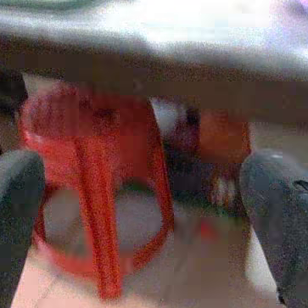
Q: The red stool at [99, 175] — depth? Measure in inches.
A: 25.5 in from the camera.
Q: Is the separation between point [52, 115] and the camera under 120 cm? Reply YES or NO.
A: YES
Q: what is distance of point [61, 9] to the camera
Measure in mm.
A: Maybe 416 mm.
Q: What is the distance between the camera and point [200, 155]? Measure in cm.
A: Roughly 93.7 cm from the viewpoint.
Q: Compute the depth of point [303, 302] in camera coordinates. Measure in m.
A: Its depth is about 0.074 m.
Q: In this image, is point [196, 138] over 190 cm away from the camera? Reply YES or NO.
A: NO
